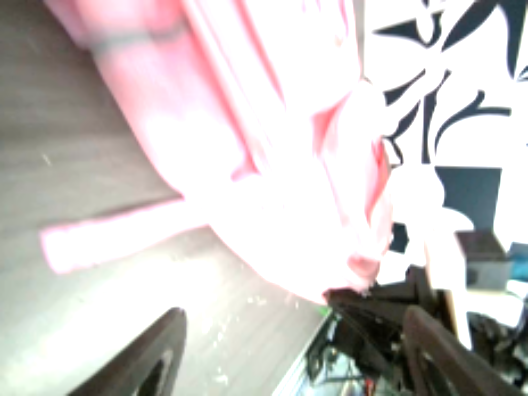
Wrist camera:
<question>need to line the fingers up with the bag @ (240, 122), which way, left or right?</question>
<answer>The answer is left.</answer>
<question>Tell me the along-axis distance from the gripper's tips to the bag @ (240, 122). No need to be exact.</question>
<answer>I'd say 9 cm.</answer>
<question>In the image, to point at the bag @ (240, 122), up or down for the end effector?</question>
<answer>Nudge it up.</answer>
